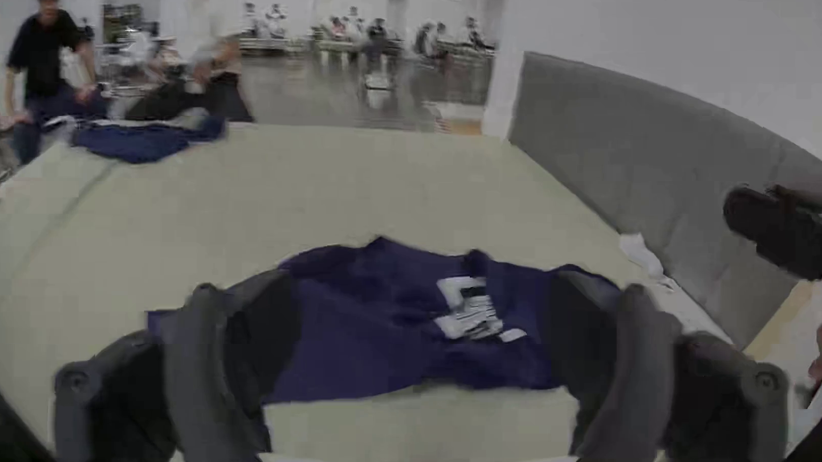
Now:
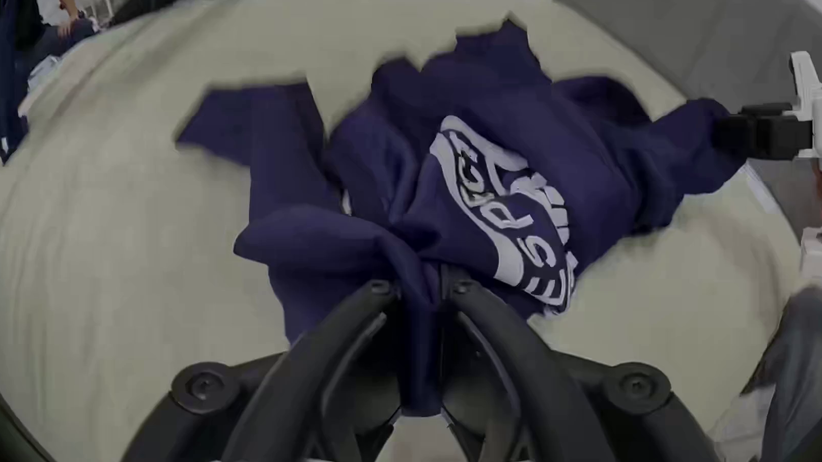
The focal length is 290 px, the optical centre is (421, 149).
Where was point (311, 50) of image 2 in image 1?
[285, 209]
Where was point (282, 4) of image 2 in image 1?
[270, 152]
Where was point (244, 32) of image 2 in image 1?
[237, 178]
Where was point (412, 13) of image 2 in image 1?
[371, 174]
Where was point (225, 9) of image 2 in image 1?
[225, 145]
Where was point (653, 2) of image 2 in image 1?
[589, 145]
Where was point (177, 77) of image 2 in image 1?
[184, 210]
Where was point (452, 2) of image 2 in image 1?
[409, 159]
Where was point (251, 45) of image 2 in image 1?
[242, 194]
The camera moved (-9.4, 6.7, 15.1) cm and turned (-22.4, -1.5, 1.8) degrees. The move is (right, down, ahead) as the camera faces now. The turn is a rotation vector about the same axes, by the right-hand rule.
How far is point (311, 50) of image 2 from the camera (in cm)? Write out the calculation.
Same point in image 1: (285, 209)
Lens distortion: too large to triangulate
Estimated depth: about 40.9 cm
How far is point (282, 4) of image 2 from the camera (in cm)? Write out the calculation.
Same point in image 1: (270, 152)
Lens distortion: too large to triangulate
Estimated depth: about 57.7 cm
